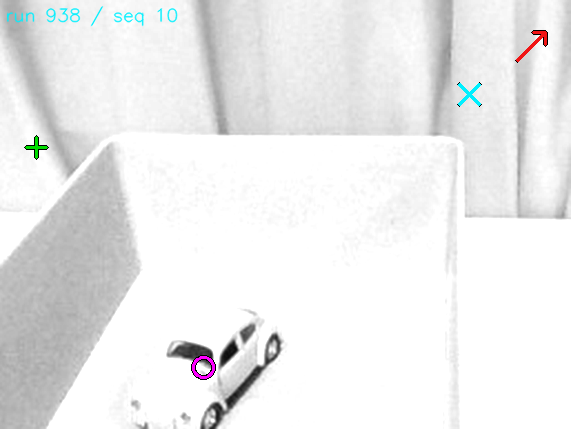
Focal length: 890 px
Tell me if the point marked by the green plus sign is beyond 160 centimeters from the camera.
no
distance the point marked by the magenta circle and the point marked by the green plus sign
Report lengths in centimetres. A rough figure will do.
30 centimeters
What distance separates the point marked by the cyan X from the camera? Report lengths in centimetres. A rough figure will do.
62 centimeters
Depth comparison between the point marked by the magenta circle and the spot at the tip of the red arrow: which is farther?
the spot at the tip of the red arrow
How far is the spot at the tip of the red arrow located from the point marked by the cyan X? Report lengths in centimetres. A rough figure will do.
7 centimeters
